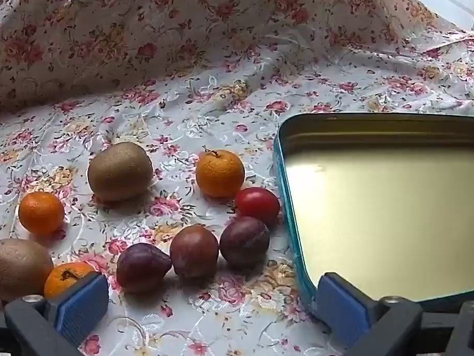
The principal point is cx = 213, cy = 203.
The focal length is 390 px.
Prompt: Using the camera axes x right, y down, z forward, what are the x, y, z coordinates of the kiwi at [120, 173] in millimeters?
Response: (-79, -12, 320)

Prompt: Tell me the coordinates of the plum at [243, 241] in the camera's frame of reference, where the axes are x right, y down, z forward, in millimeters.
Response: (21, 39, 275)

